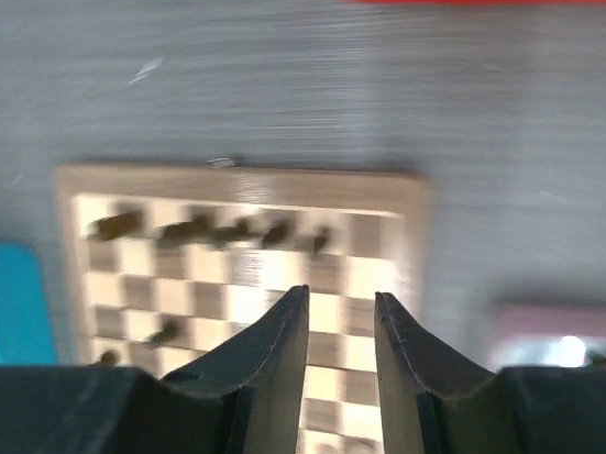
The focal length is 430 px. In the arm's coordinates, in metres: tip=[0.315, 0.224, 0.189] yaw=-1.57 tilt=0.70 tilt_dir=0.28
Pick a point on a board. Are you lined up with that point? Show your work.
Board: at (132, 284)
Going straight down, the gripper lands at: (392, 231)
Gap right in the picture ≈ -0.203 m
Gap up in the picture ≈ -0.051 m
Picture right, in the arm's axes = (cos(yaw), sin(yaw)) = (cos(-1.57), sin(-1.57)) = (0.001, -1.000)
Picture up, in the arm's axes = (-sin(yaw), cos(yaw)) = (1.000, 0.001)
Move = gap right × picture right + gap up × picture up = -0.203 × (0.001, -1.000) + (-0.051) × (1.000, 0.001) = (-0.051, 0.203) m
Target = tip + move = (0.315, 0.224) + (-0.051, 0.203) = (0.264, 0.427) m
Length of the move = √((-0.051)² + 0.203²) = 0.209 m
Lined up (within 0.02 m)? 0.209 ≥ 0.02, so no
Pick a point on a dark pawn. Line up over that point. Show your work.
Dark pawn: at (168, 331)
Going straight down, the gripper lands at: (392, 231)
Gap right in the picture ≈ -0.169 m
Gap up in the picture ≈ -0.085 m
Picture right, in the arm's axes = (cos(yaw), sin(yaw)) = (cos(-1.57), sin(-1.57)) = (0.001, -1.000)
Picture up, in the arm's axes = (-sin(yaw), cos(yaw)) = (1.000, 0.001)
Move = gap right × picture right + gap up × picture up = -0.169 × (0.001, -1.000) + (-0.085) × (1.000, 0.001) = (-0.085, 0.169) m
Target = tip + move = (0.315, 0.224) + (-0.085, 0.169) = (0.230, 0.393) m
Length of the move = √((-0.085)² + 0.169²) = 0.189 m
Lined up to begin with (within 0.02 m)? 0.189 ≥ 0.02, so no
